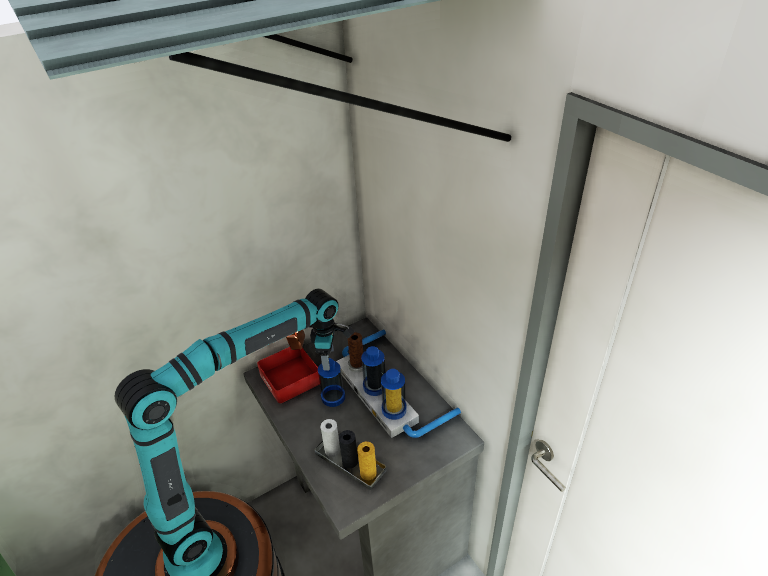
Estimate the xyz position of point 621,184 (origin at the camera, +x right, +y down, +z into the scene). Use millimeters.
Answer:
(436, -190, 1035)

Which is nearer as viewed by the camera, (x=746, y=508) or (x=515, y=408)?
(x=746, y=508)

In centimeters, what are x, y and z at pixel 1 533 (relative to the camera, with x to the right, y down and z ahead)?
(-127.2, 81.7, 187.6)

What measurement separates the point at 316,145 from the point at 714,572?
4.915 ft

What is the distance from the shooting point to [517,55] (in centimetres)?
108.2

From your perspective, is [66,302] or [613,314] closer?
[613,314]

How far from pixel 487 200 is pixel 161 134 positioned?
2.844 feet

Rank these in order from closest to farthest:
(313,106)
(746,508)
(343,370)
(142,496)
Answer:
1. (746,508)
2. (313,106)
3. (343,370)
4. (142,496)

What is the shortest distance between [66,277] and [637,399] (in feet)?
4.84

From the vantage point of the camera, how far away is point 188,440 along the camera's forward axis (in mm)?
2121

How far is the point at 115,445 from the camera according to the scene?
1944mm

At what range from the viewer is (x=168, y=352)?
73.27 inches

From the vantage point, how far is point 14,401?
5.425 feet

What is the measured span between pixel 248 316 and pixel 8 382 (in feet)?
2.36

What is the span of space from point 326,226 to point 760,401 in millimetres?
1357

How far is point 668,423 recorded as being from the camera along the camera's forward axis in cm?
115.4

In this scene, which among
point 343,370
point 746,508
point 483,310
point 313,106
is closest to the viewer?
point 746,508

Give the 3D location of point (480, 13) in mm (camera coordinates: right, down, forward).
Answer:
(192, -547, 1124)

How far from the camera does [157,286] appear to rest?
1.71 meters

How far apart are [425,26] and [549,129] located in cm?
42.0

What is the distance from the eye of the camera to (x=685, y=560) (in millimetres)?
1263

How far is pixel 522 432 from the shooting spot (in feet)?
5.20

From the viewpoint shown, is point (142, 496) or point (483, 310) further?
point (142, 496)
